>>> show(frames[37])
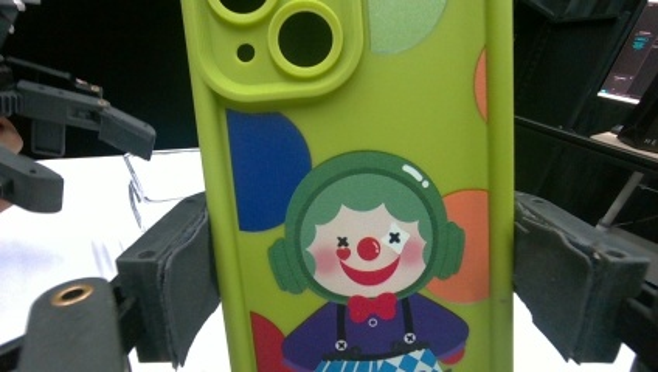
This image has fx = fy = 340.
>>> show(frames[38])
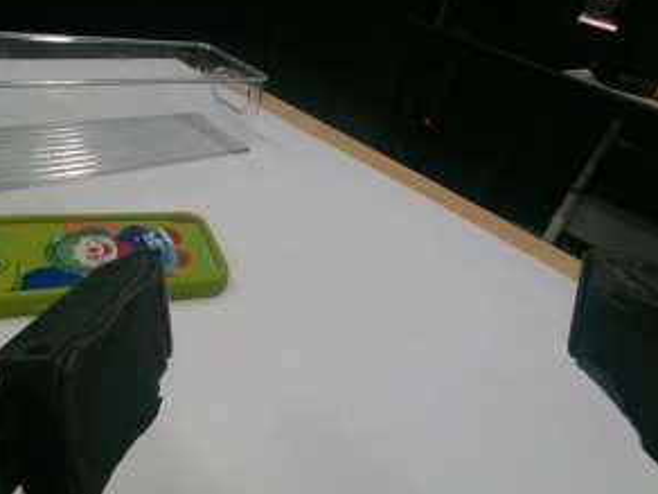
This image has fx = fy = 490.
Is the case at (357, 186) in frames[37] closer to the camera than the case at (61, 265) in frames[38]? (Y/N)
Y

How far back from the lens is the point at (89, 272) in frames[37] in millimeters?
~271 millimetres

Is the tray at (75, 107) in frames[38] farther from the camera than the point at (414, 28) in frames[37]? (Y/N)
Y

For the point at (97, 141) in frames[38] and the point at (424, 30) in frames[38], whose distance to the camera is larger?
the point at (424, 30) in frames[38]

